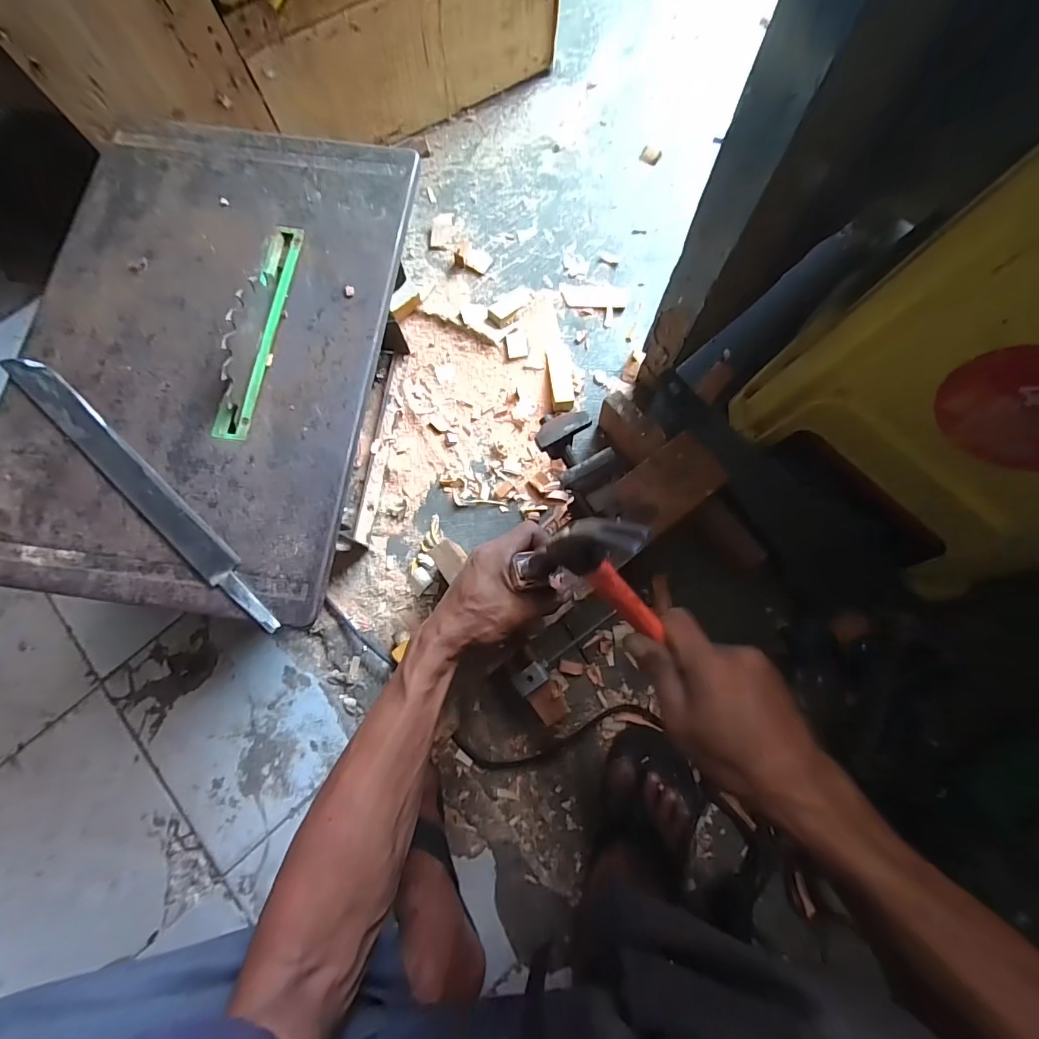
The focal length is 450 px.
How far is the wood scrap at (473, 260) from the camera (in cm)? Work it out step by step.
Endpoints: (455, 250), (490, 268)
Physical span ≈ 6.2 cm
Span in the image = √((490 - 455)² + (268 - 250)²) = 39 px
Distance = focal length × physical span / span in the image = 450 × 6.2 / 39 = 71.5 cm
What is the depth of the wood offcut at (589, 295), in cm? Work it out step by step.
Endpoints: (561, 296), (628, 298)
Physical span ≈ 10.2 cm
Span in the image = √((628 - 561)² + (298 - 296)²) = 67 px
Distance = focal length × physical span / span in the image = 450 × 10.2 / 67 = 68.5 cm
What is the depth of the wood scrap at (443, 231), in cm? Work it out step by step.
Endpoints: (443, 213), (440, 250)
Physical span ≈ 6.0 cm
Span in the image = √((443 - 440)² + (250 - 213)²) = 37 px
Distance = focal length × physical span / span in the image = 450 × 6.0 / 37 = 73.0 cm
